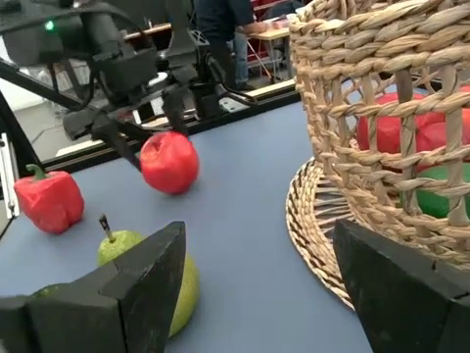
Which direction should the gripper move sideways to give the red apple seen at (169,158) a wide berth?
A: left
B: right
B
Which way must the red apple move to reach the basket seen at (458,43), left or right?
A: right
B: left
A
What depth direction, closer to the camera or farther from it, takes the basket seen at (458,43) to the pear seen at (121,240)?
A: closer
B: farther
B
To put the basket seen at (458,43) at the pear, which way in the frame must it move? Choose up or down.
A: down
B: up
A
Which side is the basket seen at (458,43) on compared to the pear in the image, right or left?
A: left
B: right
B
would the basket seen at (458,43) travel farther from the camera or closer to it on its way to the red apple?
A: closer
B: farther
B
Starting from the red apple, which way in the image do you go to reach the pear: up or down?
A: up
B: down
B
